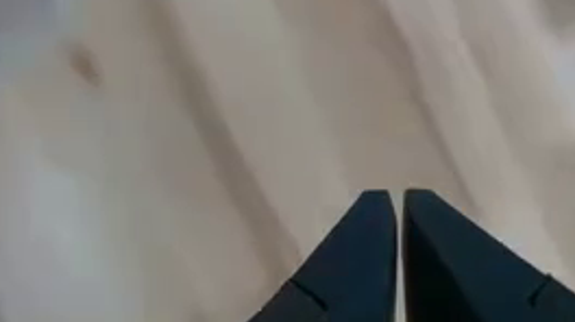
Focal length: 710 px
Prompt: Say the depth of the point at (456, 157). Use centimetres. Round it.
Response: 37cm from the camera.

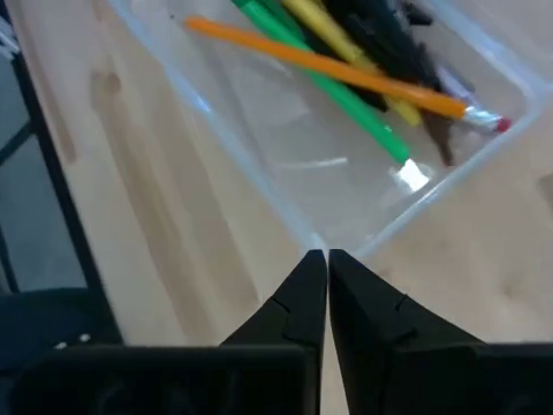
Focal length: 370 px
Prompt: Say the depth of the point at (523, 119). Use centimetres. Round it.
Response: 18cm from the camera.

